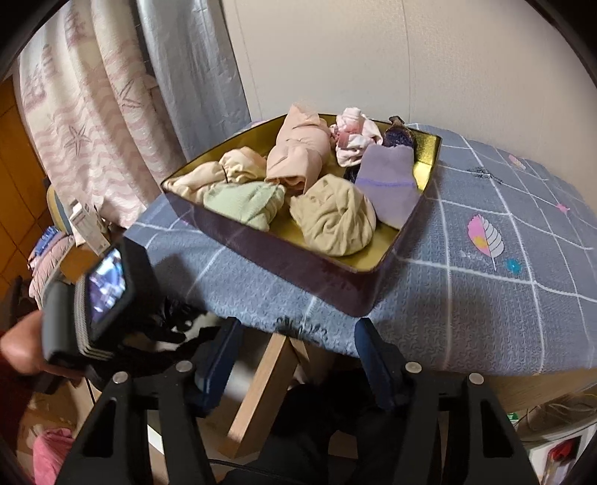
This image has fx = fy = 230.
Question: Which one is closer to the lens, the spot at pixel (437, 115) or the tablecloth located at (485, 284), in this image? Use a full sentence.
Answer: When the spot at pixel (437, 115) and the tablecloth located at (485, 284) are compared by distance to the camera, the closer is the tablecloth located at (485, 284).

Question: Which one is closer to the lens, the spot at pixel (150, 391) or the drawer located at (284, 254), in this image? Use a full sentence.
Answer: When the spot at pixel (150, 391) and the drawer located at (284, 254) are compared by distance to the camera, the closer is the spot at pixel (150, 391).

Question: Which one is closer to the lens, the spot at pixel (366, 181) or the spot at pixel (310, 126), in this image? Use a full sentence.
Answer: When the spot at pixel (366, 181) and the spot at pixel (310, 126) are compared by distance to the camera, the closer is the spot at pixel (366, 181).

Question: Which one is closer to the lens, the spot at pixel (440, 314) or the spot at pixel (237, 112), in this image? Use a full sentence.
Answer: When the spot at pixel (440, 314) and the spot at pixel (237, 112) are compared by distance to the camera, the closer is the spot at pixel (440, 314).

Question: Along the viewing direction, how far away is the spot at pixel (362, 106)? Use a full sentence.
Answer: From the look of it, the spot at pixel (362, 106) is 45.1 centimetres from the camera.

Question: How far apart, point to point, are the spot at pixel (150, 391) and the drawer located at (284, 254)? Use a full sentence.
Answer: As the crow flies, the spot at pixel (150, 391) to the drawer located at (284, 254) is 11.4 centimetres.

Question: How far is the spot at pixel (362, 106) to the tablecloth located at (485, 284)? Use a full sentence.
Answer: The distance separating the spot at pixel (362, 106) and the tablecloth located at (485, 284) is roughly 49.7 centimetres.

